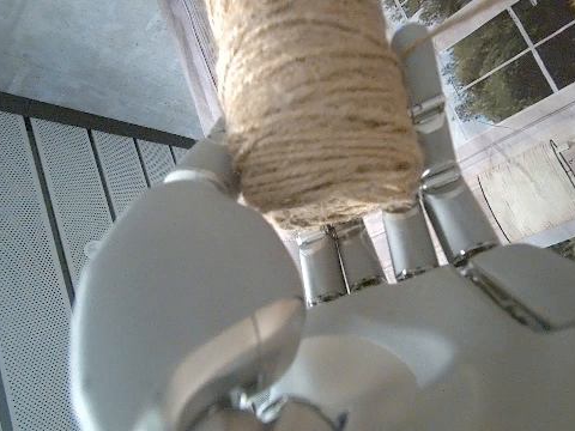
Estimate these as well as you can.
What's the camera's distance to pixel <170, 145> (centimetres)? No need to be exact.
That's 163 cm.
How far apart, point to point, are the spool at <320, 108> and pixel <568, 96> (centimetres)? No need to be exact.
Looks like 51 cm.
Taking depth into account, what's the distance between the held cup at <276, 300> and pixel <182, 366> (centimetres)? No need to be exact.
No held cup in view, so I can't say.
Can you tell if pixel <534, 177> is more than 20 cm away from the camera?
Yes
